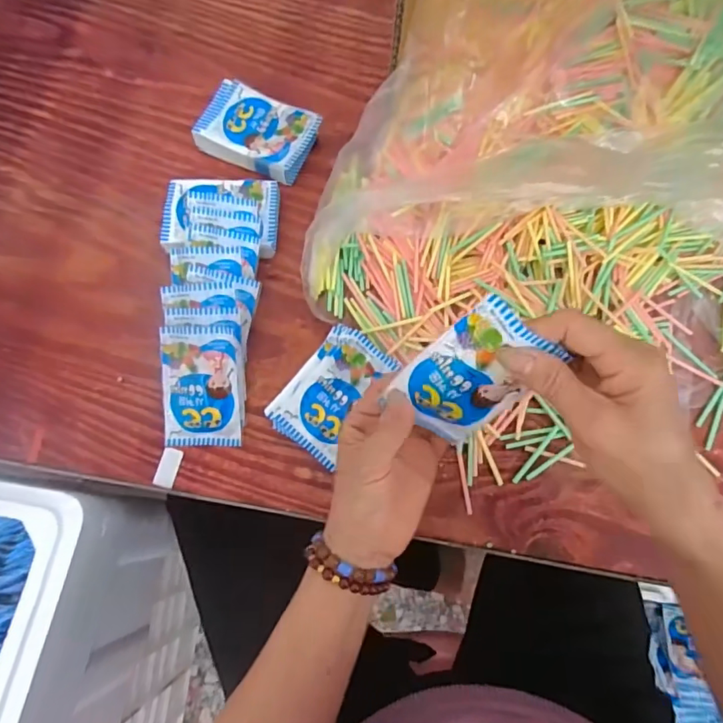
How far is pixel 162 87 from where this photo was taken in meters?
0.548

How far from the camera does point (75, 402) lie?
448mm

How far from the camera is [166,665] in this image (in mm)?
812

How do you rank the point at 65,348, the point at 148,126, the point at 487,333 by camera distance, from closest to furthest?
the point at 487,333, the point at 65,348, the point at 148,126

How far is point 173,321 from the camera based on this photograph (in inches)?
16.85

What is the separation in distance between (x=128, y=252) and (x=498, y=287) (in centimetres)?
35.5

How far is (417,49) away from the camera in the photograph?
0.398 metres

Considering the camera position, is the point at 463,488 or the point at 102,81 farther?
the point at 102,81

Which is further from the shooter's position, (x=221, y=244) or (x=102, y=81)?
(x=102, y=81)

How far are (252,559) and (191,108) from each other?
1.662 ft

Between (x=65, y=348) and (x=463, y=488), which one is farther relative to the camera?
(x=65, y=348)

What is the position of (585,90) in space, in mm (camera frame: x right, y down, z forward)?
(198, -239, 442)

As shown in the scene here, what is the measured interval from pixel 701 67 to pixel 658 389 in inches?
14.17

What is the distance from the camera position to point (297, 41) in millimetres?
552

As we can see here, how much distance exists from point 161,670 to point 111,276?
66.0cm

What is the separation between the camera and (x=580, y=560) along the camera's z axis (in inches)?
15.95

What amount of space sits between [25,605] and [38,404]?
0.535 ft

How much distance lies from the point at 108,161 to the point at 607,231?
49.4 centimetres

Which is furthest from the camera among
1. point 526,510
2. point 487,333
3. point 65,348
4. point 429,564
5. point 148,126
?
point 429,564

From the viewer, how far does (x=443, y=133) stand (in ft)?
1.441

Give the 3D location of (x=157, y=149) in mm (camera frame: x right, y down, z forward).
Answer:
(-213, -221, 522)

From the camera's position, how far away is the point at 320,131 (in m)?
0.523

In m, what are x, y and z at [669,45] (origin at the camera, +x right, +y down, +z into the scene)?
(0.268, -0.276, 0.437)
